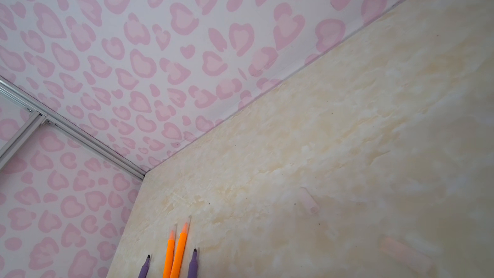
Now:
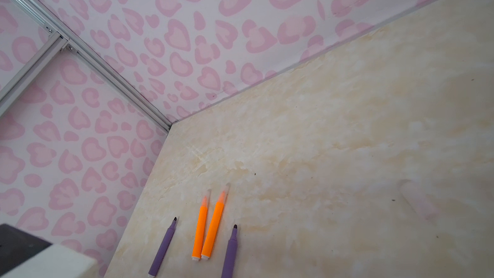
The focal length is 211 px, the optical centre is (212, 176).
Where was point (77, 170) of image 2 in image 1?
[57, 228]
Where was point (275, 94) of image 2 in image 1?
[221, 137]
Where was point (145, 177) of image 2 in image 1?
[124, 225]
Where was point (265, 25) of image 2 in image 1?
[205, 87]
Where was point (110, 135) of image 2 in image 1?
[88, 191]
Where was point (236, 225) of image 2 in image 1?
[196, 249]
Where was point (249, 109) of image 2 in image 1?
[204, 152]
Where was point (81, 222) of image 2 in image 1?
out of view
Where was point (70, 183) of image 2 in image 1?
[50, 241]
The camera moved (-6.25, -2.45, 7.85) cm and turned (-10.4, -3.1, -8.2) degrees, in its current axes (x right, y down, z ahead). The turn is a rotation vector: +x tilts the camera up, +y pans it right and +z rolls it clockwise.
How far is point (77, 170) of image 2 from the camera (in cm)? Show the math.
In image 1: (57, 228)
Lens distortion: small
Corrected for the turn = (57, 228) rotated by (10.4, 3.1, 8.2) degrees = (74, 167)
Parallax in x = 74 − 77 = -3 px, too small to triangulate
Depth ≈ 63.7 cm
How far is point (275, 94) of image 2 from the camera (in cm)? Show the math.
In image 1: (221, 137)
Lens distortion: small, but non-square pixels can throw off triangulation
Depth ≈ 46.6 cm
